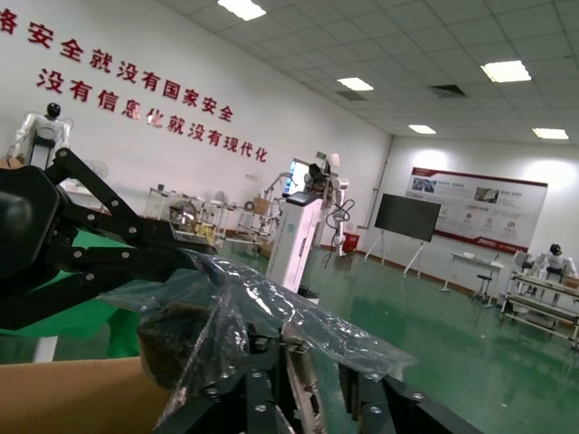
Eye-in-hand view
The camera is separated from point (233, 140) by 641 centimeters.
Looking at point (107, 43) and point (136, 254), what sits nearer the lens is point (136, 254).
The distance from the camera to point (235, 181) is 664 centimeters.
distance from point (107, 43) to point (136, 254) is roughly 602 centimeters
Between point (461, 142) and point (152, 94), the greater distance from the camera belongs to point (461, 142).
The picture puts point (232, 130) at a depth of 633 centimeters.
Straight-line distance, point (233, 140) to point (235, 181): 75 centimeters.
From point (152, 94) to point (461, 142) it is 585 centimeters.
